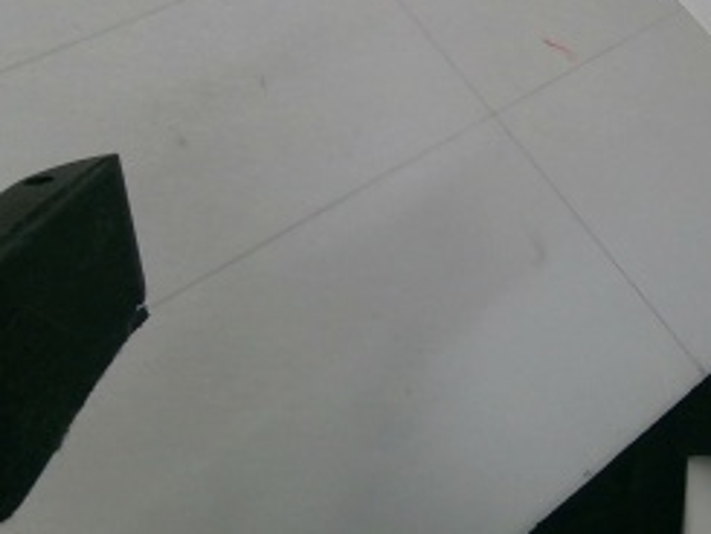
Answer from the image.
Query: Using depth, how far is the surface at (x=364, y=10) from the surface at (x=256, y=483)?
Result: Approximately 16 cm.
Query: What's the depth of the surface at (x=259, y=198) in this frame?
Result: Approximately 19 cm.
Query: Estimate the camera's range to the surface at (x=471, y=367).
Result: Approximately 18 cm.
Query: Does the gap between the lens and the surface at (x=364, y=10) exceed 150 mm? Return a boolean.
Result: True
